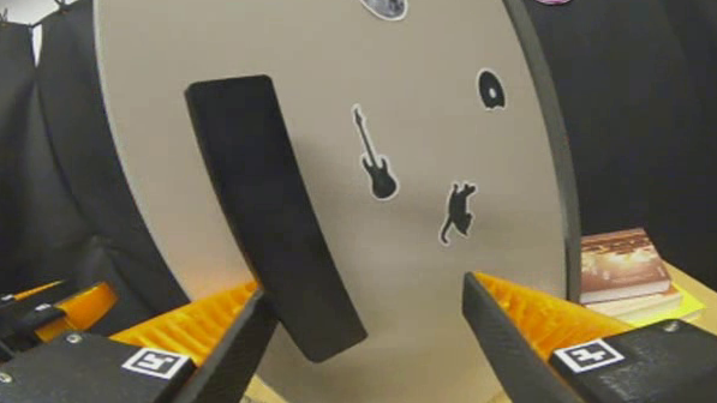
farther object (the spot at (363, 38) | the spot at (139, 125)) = spot at (363, 38)
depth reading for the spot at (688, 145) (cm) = 76
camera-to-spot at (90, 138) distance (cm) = 80
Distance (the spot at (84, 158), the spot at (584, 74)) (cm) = 132
